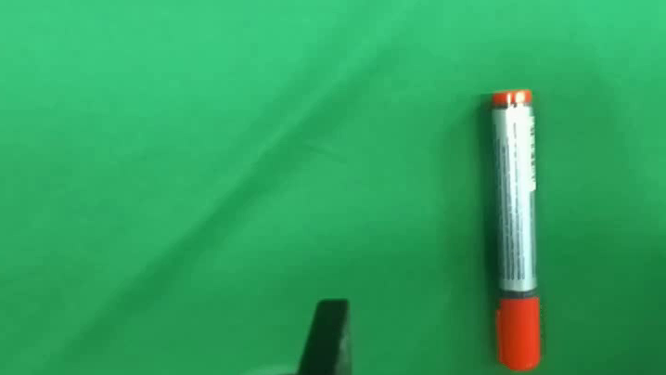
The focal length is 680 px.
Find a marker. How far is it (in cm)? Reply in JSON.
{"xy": [519, 342], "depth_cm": 31.1}
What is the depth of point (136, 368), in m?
0.31
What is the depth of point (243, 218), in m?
0.30
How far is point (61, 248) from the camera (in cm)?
30.2
